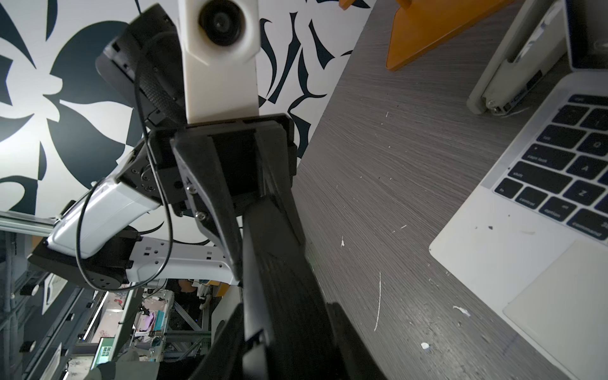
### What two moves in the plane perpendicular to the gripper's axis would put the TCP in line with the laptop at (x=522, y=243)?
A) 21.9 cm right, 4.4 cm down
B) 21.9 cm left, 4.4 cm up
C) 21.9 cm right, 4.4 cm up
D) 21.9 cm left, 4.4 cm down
A) 21.9 cm right, 4.4 cm down

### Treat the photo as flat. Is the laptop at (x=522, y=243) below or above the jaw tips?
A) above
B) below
A) above

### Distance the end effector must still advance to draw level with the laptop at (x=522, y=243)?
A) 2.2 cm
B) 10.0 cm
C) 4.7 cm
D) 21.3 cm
B) 10.0 cm

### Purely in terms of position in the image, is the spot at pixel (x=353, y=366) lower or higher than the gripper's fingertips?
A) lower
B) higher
A) lower

